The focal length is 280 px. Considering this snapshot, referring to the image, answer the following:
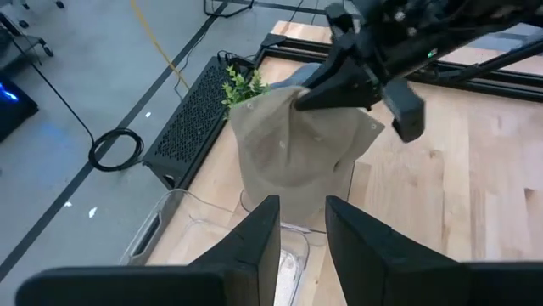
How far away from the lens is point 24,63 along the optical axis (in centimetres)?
224.1

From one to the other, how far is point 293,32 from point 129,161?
128.1 cm

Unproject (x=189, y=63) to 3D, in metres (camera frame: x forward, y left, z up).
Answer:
(2.194, 0.673, 0.740)

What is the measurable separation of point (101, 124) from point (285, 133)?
77.19 inches

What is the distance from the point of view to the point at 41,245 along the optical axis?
141.8cm

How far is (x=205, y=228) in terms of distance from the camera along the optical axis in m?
0.53

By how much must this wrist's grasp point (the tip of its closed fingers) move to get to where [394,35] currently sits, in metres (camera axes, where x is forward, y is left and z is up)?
(0.134, -0.098, 0.127)

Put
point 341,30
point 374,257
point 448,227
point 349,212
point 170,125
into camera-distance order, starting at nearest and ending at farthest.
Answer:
point 374,257 < point 349,212 < point 341,30 < point 448,227 < point 170,125

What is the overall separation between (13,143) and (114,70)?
0.85 meters

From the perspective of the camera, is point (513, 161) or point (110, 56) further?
point (110, 56)

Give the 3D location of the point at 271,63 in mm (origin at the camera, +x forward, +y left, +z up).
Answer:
(783, 7, 263)

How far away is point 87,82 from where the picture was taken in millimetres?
2147

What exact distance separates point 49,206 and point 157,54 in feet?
4.56

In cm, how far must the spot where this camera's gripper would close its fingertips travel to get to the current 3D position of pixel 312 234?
41.7

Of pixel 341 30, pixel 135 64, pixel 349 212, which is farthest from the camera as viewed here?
pixel 135 64

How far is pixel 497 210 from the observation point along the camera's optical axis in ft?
1.66

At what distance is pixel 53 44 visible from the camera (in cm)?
247.2

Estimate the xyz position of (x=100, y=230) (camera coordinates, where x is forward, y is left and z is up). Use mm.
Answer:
(1443, 917, -396)

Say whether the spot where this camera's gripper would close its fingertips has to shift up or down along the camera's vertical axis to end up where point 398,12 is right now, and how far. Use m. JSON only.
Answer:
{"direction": "up", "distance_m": 0.134}

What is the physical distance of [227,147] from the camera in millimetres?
629

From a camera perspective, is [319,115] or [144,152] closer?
[319,115]

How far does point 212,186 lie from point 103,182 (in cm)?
135.8

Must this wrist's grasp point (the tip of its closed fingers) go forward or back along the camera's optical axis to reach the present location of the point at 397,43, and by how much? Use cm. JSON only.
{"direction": "forward", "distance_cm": 13.9}

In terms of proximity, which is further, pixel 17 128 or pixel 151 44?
pixel 151 44

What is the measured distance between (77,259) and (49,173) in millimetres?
642

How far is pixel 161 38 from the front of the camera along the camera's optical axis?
2422 millimetres

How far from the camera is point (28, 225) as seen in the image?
148.4cm
